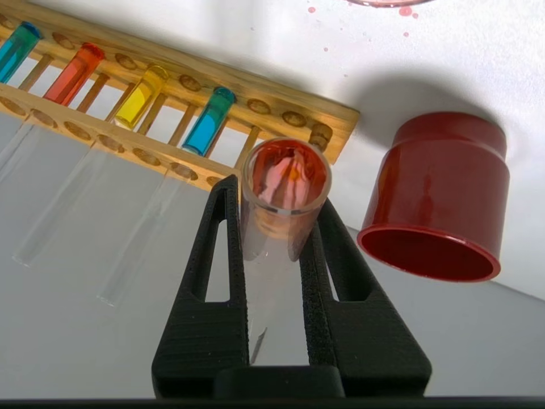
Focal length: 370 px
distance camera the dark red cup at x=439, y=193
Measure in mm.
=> Close to 218 mm.
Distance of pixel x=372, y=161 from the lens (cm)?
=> The depth is 32.7 cm.
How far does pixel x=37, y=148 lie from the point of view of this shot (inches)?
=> Around 18.2 in.
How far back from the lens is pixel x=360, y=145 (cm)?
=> The depth is 31.1 cm.
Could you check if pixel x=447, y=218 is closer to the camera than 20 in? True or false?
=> true
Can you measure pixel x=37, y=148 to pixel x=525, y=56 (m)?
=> It's about 0.517 m.
